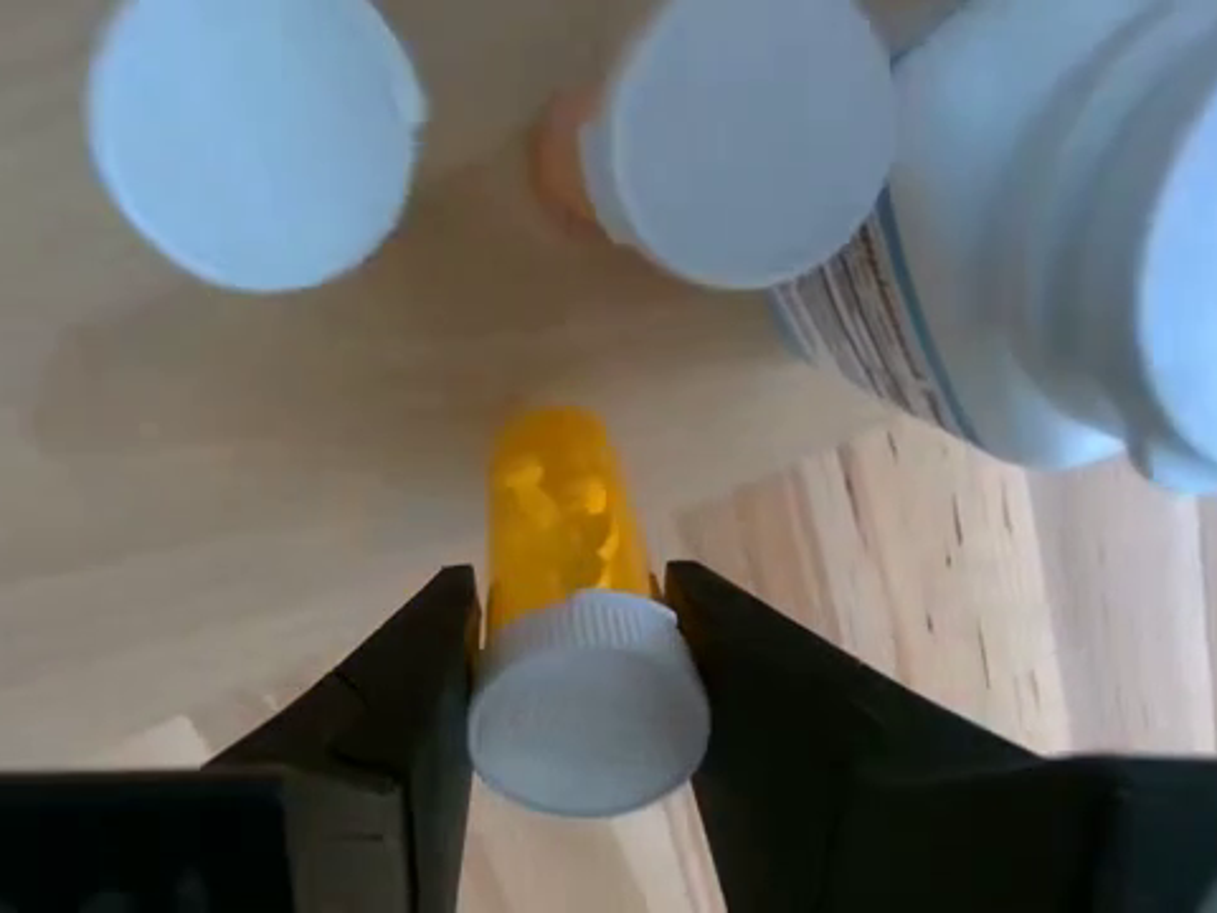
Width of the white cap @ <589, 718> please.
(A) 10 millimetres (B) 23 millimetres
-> (B) 23 millimetres
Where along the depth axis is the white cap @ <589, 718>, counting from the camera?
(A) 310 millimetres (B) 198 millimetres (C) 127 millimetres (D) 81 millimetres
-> (D) 81 millimetres
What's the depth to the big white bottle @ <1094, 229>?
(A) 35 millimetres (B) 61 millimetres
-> (B) 61 millimetres
